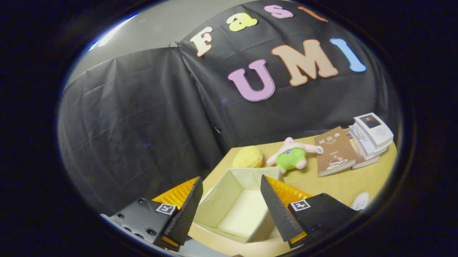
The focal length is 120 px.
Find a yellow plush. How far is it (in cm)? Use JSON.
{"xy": [247, 157], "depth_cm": 58.5}
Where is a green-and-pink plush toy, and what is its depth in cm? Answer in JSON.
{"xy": [291, 156], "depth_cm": 41.6}
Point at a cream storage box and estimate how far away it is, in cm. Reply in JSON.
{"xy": [236, 208], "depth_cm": 36.0}
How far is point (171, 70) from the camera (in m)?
0.842
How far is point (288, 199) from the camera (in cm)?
8.1
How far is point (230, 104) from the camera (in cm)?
95.2
